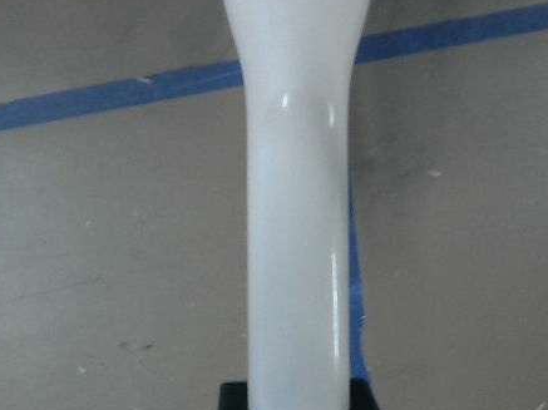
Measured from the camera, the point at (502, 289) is 27 centimetres away.
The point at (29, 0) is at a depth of 19 centimetres.
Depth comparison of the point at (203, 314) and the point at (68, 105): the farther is the point at (203, 314).
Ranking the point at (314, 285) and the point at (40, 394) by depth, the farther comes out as the point at (40, 394).
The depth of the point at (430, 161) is 24 centimetres.
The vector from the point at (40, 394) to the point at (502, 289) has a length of 21 centimetres.
